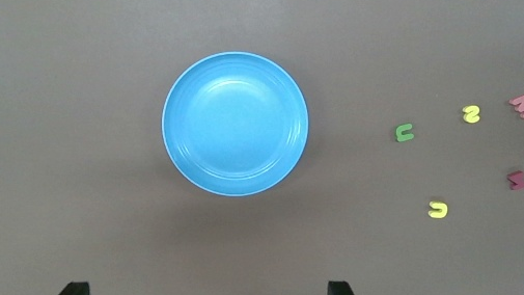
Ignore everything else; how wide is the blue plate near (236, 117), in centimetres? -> 19.6
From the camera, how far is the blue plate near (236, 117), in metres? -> 0.562
